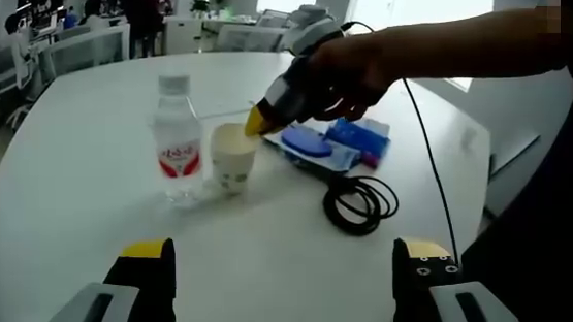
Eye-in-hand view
Please give distance of the bottle at pixel x=177, y=126 from the paper cup at pixel x=232, y=149. In cm, please. 8.4 centimeters
what length is the paper cup
In cm, please. 9.3 centimeters
How wide is the paper cup, so I know how far to open the claw, in cm? 5.5 centimeters
